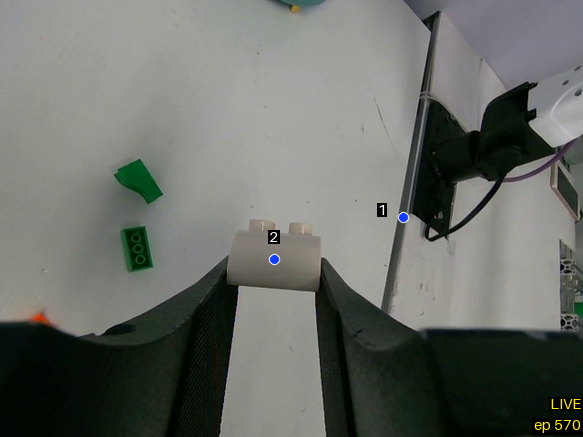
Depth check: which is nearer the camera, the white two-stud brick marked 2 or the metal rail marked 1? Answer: the white two-stud brick
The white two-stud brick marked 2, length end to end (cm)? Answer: around 3.1 centimeters
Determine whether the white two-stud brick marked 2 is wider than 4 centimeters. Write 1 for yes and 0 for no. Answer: 0
